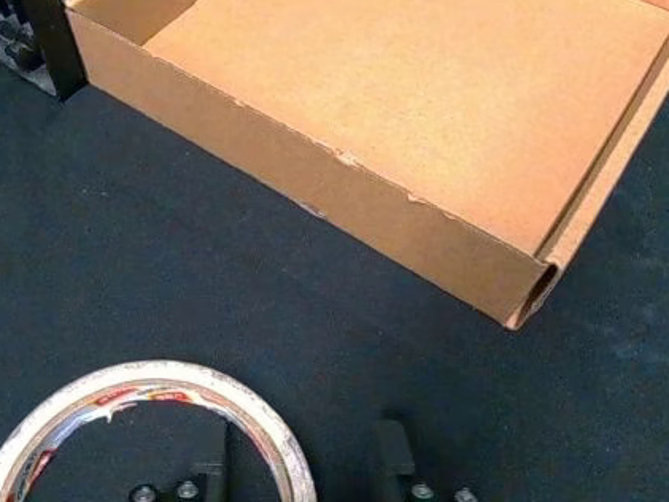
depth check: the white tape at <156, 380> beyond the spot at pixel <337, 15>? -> nope
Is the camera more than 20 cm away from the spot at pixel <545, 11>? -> yep
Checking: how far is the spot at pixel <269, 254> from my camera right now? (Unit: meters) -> 0.219
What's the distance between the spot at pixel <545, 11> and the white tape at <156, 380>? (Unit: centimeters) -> 24.0
